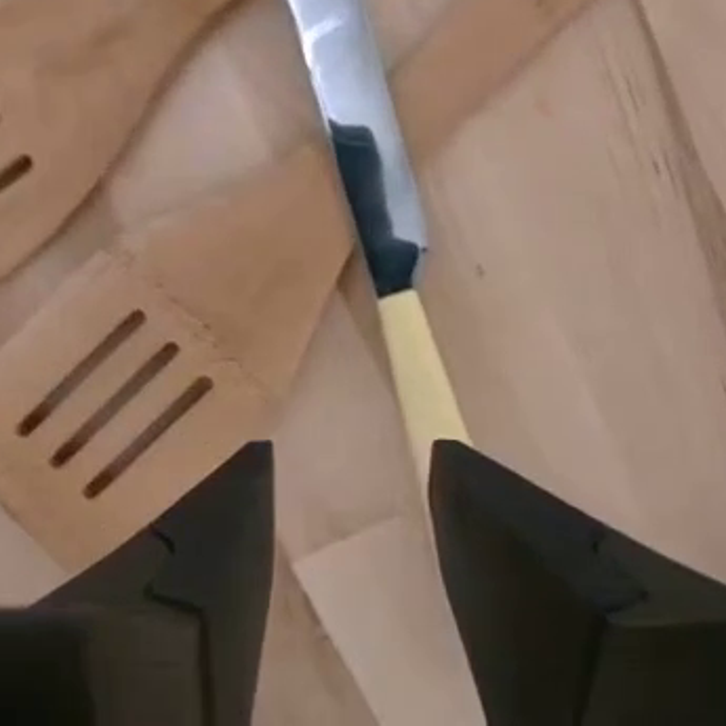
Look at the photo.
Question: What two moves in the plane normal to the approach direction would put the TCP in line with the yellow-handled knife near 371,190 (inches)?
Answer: right 0.3, up 1.4

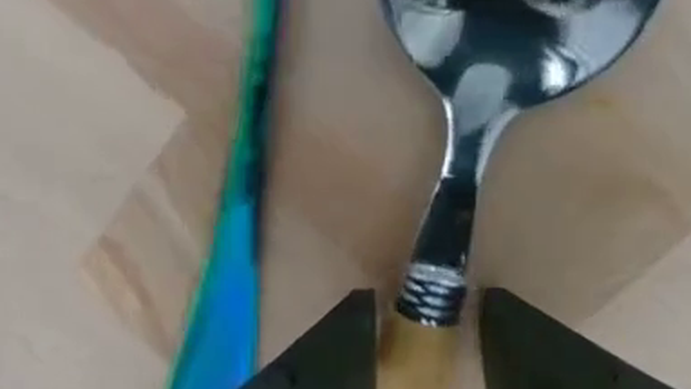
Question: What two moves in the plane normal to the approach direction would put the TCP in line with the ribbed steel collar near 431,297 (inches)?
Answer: left 0.1, up 0.2

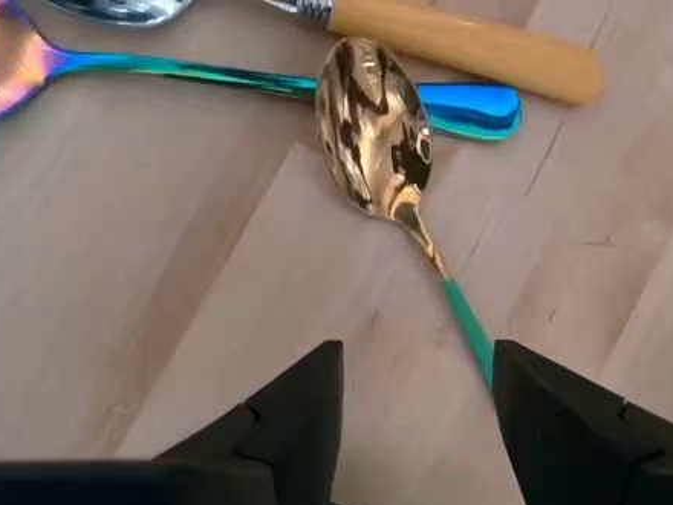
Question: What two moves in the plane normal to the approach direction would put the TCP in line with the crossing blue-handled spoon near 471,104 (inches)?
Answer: right 0.8, up 2.1

